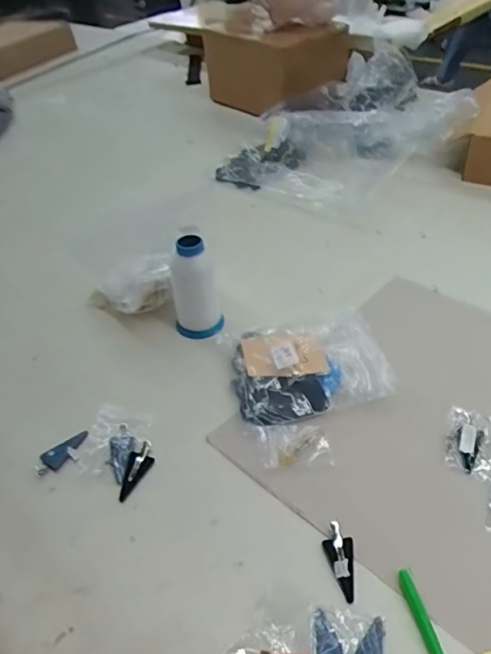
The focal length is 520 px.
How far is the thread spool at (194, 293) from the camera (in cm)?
62.7
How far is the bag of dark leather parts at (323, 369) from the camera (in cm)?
57.9
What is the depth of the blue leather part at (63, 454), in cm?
52.5
